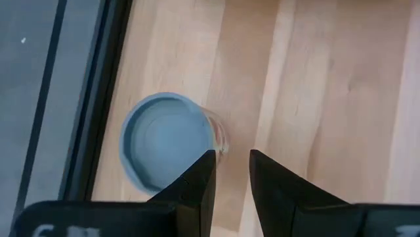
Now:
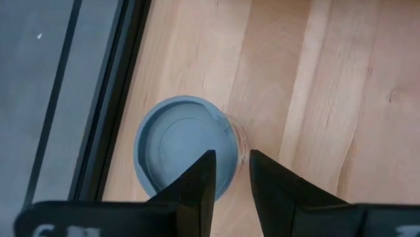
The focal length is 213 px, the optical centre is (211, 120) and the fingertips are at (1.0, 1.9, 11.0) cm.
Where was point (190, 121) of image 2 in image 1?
[171, 116]
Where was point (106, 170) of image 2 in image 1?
[95, 167]
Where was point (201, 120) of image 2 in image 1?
[181, 115]
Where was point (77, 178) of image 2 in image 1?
[67, 176]
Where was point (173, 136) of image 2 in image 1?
[157, 131]
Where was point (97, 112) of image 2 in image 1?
[84, 110]
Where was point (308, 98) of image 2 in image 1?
[279, 90]
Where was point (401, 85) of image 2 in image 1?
[358, 75]
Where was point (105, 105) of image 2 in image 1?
[91, 105]
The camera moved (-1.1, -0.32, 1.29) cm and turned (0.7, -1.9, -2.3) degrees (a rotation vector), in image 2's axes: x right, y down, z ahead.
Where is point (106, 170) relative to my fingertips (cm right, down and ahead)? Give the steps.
Match in image 1: (95, 167)
Lens distortion: small
With the camera's turn undone = (95, 167) rotated by (-0.7, 1.9, 2.3) degrees = (102, 164)
Shift in y = 164 - 170 = -6 px, too small to triangulate
Depth by eye ≈ 19.9 cm
Right of the camera = (x - centre x) · depth / focal length = (106 - 211) · 19.9 / 213 = -9.8 cm
Down from the camera = (y - centre y) · depth / focal length = (170 - 120) · 19.9 / 213 = 4.7 cm
From the fingertips = (right, down, depth) - fingertips = (-9.8, 4.7, 19.9) - (1.0, 1.9, 11.0) = (-10.8, 2.8, 8.9) cm
Between the fingers? no
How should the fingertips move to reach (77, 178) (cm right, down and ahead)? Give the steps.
Match in image 1: (67, 176)
Lens distortion: small
With the camera's turn undone = (67, 176) rotated by (-0.7, 1.9, 2.3) degrees = (75, 172)
Shift in y = 172 - 178 = -6 px, too small to triangulate
Depth by eye ≈ 19.0 cm
Right of the camera ≈ -12.1 cm
Down from the camera ≈ 5.1 cm
From the fingertips = (right, down, depth) - fingertips = (-12.1, 5.1, 19.0) - (1.0, 1.9, 11.0) = (-13.1, 3.2, 8.0) cm
Between the fingers? no
